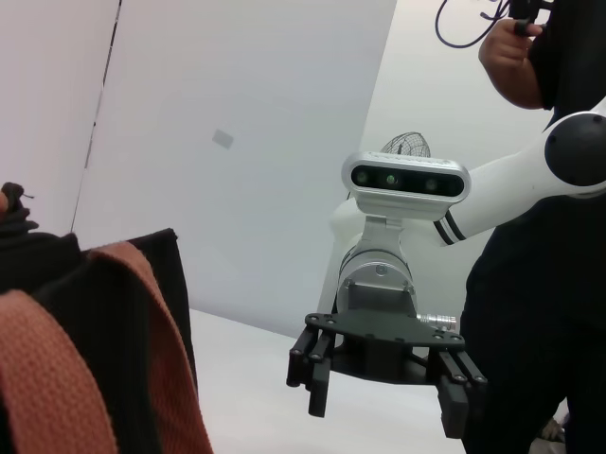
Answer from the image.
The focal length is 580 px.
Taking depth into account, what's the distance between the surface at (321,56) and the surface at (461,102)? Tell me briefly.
Estimated: 1787mm.

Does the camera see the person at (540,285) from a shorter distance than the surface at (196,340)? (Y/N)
N

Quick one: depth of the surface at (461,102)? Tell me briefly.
Looks like 2487mm.

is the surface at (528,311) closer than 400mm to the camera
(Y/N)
N

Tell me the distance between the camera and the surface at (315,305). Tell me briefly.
Its depth is about 899mm.

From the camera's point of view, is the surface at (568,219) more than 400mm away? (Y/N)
Y

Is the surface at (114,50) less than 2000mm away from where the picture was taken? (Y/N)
Y

